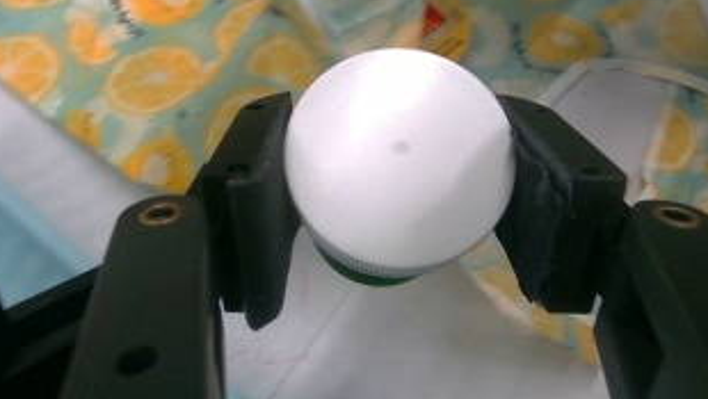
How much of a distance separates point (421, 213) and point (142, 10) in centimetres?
26.9

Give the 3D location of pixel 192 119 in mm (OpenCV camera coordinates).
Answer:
(-70, -35, 214)

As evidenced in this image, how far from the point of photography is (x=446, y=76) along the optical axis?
8.6 centimetres

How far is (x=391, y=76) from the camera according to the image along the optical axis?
3.43 inches

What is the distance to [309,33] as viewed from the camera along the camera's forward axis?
0.629ft

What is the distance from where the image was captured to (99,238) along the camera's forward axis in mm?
240

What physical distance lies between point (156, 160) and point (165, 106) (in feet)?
0.146

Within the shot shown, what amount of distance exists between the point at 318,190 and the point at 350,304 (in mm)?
171

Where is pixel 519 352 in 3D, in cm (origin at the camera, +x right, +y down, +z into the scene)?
(8.1, 7.5, 24.4)

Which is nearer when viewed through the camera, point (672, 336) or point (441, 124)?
point (672, 336)

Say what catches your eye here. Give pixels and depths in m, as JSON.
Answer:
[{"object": "white bottle", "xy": [396, 178], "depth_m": 0.080}]

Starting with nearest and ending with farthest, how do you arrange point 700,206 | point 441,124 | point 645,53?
point 441,124 → point 700,206 → point 645,53

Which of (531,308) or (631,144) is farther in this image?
(631,144)

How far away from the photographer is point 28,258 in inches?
9.16

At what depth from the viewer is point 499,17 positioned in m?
0.314

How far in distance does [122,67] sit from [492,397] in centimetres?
25.6

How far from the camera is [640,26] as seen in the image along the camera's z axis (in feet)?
1.031

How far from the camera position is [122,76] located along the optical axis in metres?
0.265
